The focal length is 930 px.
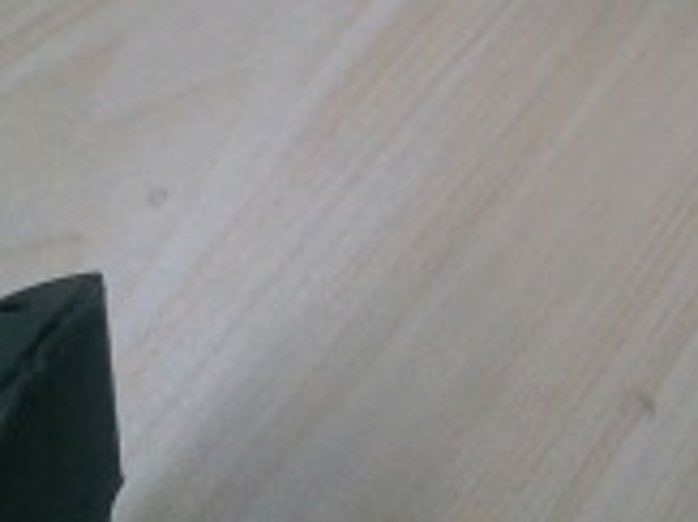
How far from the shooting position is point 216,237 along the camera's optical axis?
154 millimetres

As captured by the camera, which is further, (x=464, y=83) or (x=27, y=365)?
(x=464, y=83)

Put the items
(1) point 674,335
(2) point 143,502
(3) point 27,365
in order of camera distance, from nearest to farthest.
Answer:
1. (3) point 27,365
2. (2) point 143,502
3. (1) point 674,335

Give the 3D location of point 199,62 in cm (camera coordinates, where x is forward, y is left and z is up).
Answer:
(16.7, 2.7, 3.6)

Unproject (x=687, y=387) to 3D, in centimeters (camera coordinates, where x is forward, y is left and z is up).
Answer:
(15.7, -5.8, -2.1)

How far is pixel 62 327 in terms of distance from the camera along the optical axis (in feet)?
0.284

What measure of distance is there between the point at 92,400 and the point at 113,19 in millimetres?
98

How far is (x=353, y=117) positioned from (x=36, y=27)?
0.190ft

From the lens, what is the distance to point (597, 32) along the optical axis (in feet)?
0.610

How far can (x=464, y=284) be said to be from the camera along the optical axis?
0.518 feet

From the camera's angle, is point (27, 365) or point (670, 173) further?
point (670, 173)

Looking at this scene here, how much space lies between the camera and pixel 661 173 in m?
0.174

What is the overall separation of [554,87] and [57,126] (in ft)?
0.301

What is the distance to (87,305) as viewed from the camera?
91mm

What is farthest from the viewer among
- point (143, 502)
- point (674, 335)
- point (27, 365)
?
point (674, 335)

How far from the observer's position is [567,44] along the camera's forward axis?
7.22 inches

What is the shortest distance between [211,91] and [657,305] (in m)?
0.087

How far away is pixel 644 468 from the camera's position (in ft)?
0.492

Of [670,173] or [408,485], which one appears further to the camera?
[670,173]

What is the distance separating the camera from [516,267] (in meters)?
0.161

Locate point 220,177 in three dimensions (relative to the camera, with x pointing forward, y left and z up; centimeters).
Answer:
(15.9, 2.2, 1.4)

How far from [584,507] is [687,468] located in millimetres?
20
